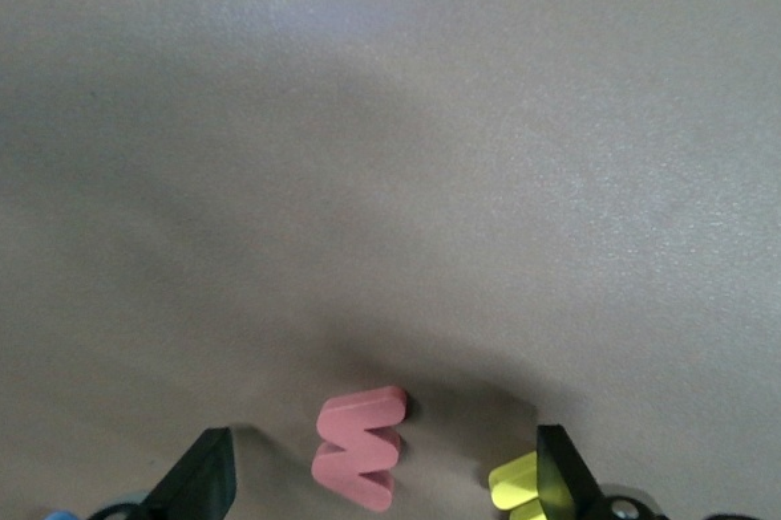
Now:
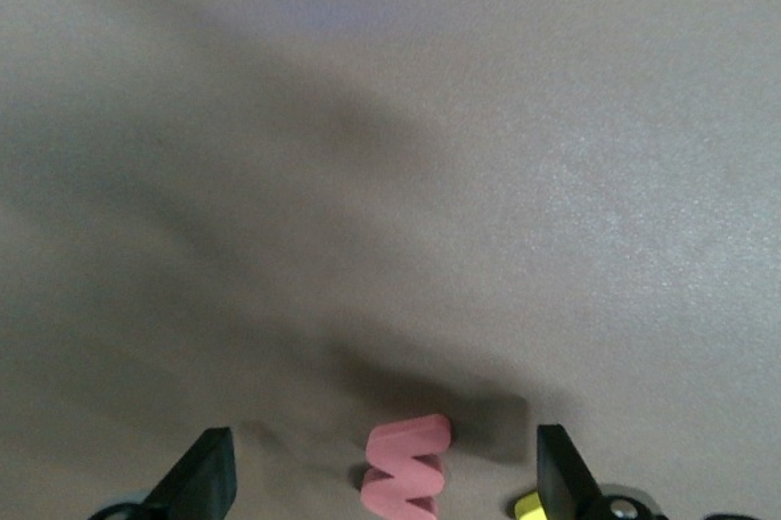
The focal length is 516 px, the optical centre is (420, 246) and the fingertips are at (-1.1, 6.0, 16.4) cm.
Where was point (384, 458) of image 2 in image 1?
[336, 431]
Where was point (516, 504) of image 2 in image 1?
[481, 479]
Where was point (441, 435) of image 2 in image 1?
[395, 407]
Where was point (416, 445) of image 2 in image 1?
[369, 417]
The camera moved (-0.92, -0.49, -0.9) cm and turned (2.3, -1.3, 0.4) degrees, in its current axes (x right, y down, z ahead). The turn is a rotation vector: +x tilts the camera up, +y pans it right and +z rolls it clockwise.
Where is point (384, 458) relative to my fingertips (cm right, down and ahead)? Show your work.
Same point in image 1: (336, 431)
Lens distortion: small
With the camera's turn undone = (336, 431) rotated by (-2.3, 1.3, -0.4) degrees = (348, 455)
Shift in x = 348 − 384 = -36 px
Pixels from centre = 348 − 420 = -72 px
Depth = (focal length × move right − pixels from centre × move ahead) / shift = (516 × (-0.92) − (-72) × (-0.9)) / (-36) = (-474.72 − 64.8) / (-36) = -539.52 / (-36) = 15.0 cm
Right of the camera = (x − centre x) × depth / focal length = (384 − 420) × 15.0 / 516 = -1.0 cm
Down from the camera = (y − centre y) × depth / focal length = (458 − 246) × 15.0 / 516 = 6.2 cm
From the fingertips = (right, down, depth) − fingertips = (-1.0, 6.2, 15.0) − (-1.1, 6.0, 16.4) = (0.1, 0.2, -1.4) cm
Between the fingers? yes
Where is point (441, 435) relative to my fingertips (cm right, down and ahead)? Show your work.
Same point in image 1: (395, 407)
Lens distortion: small
With the camera's turn undone = (395, 407) rotated by (-2.3, 1.3, -0.4) degrees = (408, 430)
Shift in x = 408 − 441 = -33 px
Pixels from centre = 408 − 420 = -12 px
Depth = (focal length × move right − pixels from centre × move ahead) / shift = (516 × (-0.92) − (-12) × (-0.9)) / (-33) = (-474.72 − 10.8) / (-33) = -485.52 / (-33) = 14.7 cm
Right of the camera = (x − centre x) × depth / focal length = (441 − 420) × 14.7 / 516 = 0.6 cm
Down from the camera = (y − centre y) × depth / focal length = (435 − 246) × 14.7 / 516 = 5.4 cm
From the fingertips = (right, down, depth) − fingertips = (0.6, 5.4, 14.7) − (-1.1, 6.0, 16.4) = (1.7, -0.6, -1.7) cm
Between the fingers? yes
